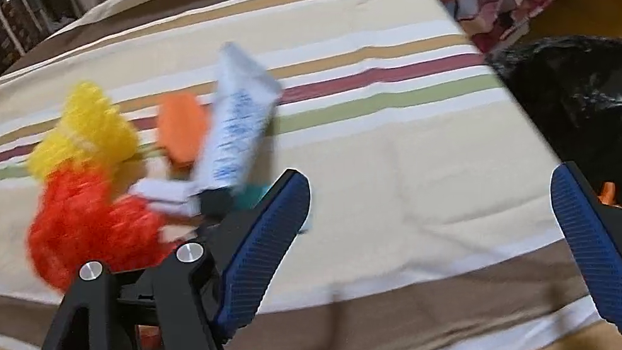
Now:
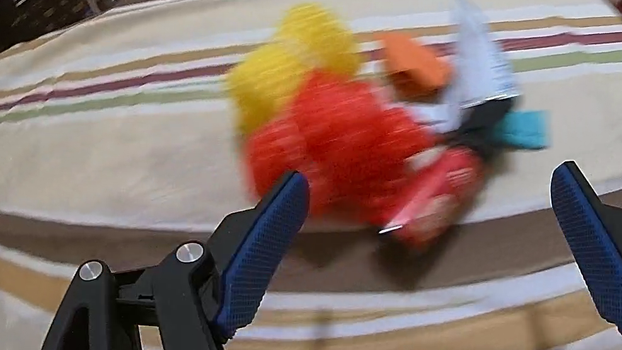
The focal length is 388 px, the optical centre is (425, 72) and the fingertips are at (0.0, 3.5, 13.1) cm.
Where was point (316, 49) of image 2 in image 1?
[88, 130]
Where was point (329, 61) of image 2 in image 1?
[99, 141]
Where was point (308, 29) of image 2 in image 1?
[83, 109]
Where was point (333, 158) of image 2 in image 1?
[65, 253]
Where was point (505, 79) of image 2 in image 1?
[227, 161]
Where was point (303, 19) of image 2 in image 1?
[79, 99]
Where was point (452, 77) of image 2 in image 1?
[203, 149]
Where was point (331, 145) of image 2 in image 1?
[63, 241]
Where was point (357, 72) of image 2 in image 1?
[138, 144]
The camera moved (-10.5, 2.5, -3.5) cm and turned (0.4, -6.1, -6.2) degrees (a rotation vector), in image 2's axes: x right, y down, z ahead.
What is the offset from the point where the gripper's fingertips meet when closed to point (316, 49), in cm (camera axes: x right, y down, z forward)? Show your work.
Match in image 1: (88, 130)
Lens distortion: too large to triangulate
Estimated depth ≈ 19.1 cm
Right of the camera ≈ -5.5 cm
Down from the camera ≈ -1.2 cm
Offset = (right, down, depth) - fingertips = (-5.5, -1.2, 19.1) - (0.0, 3.5, 13.1) = (-5.5, -4.7, 6.0) cm
Is that point where the fingertips would close? no
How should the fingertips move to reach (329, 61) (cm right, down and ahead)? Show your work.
Match in image 1: (99, 141)
Lens distortion: too large to triangulate
Estimated depth ≈ 19.5 cm
Right of the camera ≈ -5.0 cm
Down from the camera ≈ -0.6 cm
Offset = (right, down, depth) - fingertips = (-5.0, -0.6, 19.5) - (0.0, 3.5, 13.1) = (-5.0, -4.1, 6.4) cm
Is that point where the fingertips would close? no
